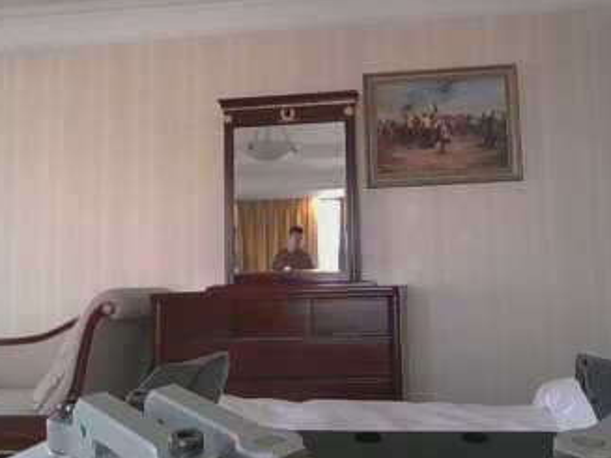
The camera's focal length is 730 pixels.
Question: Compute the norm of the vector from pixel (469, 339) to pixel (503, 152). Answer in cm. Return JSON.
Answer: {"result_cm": 94.6}

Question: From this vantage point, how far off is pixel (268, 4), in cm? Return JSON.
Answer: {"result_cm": 389.8}

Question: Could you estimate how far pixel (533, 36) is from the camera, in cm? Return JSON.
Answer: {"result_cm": 361.6}

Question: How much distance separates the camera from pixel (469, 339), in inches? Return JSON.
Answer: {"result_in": 140.6}

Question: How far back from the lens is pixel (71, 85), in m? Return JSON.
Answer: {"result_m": 4.074}

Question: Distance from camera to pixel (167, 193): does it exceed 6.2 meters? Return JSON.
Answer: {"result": false}

